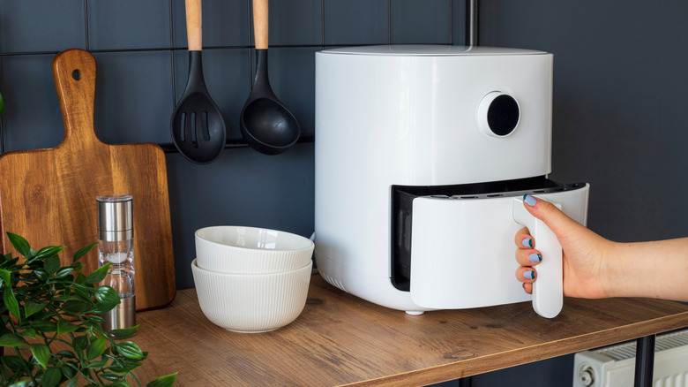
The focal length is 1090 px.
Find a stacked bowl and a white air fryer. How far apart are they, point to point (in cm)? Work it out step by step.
Stacked bowl: at (251, 276), depth ≈ 124.4 cm
White air fryer: at (437, 175), depth ≈ 127.4 cm
Offset across the image ≈ 24.3 cm
Depth offset = 127.4 - 124.4 = 3.0 cm
Distance = sqrt(offset across the image^2 + depth offset^2) = sqrt(24.3^2 + 3.0^2) = 24.5 cm
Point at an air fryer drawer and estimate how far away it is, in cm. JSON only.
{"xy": [459, 219], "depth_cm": 123.9}
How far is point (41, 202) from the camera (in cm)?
129.5
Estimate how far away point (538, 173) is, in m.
1.346
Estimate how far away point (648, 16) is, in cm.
186.6
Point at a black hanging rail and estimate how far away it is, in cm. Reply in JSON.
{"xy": [234, 142], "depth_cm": 145.2}
